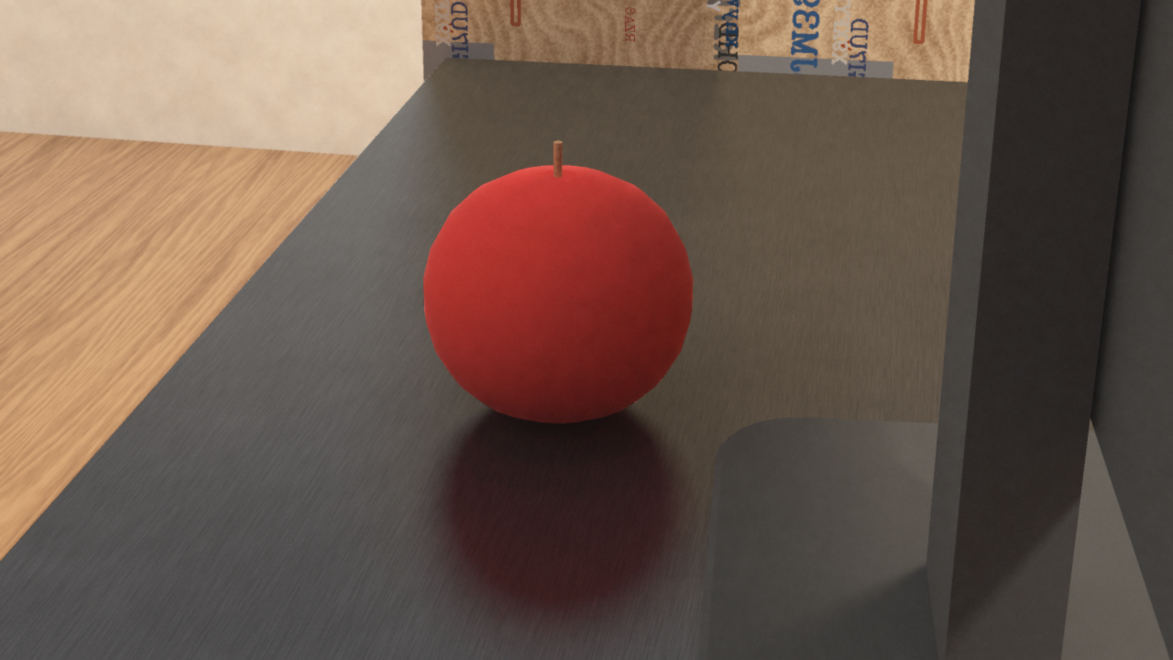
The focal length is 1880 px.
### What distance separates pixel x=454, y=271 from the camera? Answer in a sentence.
The depth of pixel x=454, y=271 is 53.3 centimetres.

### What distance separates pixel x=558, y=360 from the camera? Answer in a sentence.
The depth of pixel x=558, y=360 is 52.4 centimetres.

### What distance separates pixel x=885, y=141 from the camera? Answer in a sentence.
The depth of pixel x=885, y=141 is 82.1 centimetres.

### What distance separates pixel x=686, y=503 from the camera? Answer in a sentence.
The depth of pixel x=686, y=503 is 51.8 centimetres.

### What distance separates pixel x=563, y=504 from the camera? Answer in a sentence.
The depth of pixel x=563, y=504 is 51.7 centimetres.

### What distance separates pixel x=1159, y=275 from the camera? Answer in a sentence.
The depth of pixel x=1159, y=275 is 33.5 centimetres.

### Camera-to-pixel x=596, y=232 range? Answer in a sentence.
From where the picture was taken, pixel x=596, y=232 is about 52.6 centimetres away.

